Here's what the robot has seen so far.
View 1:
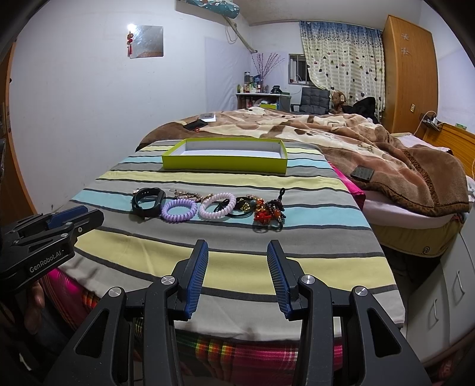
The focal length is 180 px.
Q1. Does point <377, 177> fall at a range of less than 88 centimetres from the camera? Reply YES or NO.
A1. YES

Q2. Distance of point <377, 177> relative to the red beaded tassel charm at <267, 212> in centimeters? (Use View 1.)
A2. 54.0 centimetres

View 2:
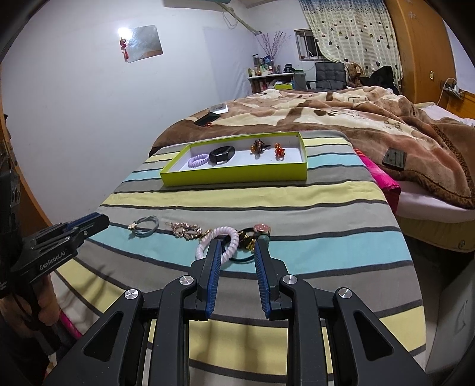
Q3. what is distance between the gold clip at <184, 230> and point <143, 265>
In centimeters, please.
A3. 7.7 centimetres

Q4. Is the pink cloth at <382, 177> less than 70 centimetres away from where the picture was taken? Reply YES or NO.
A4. YES

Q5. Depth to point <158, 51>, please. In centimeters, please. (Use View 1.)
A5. 126.4 centimetres

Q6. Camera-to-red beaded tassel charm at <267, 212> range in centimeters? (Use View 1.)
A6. 23.9 centimetres

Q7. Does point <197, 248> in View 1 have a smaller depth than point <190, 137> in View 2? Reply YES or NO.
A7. YES

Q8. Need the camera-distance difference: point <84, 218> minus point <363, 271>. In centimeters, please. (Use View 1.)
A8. -2.1 centimetres

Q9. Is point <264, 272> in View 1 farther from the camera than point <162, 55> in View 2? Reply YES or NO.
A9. NO

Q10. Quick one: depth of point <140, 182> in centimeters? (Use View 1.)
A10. 34.6 centimetres

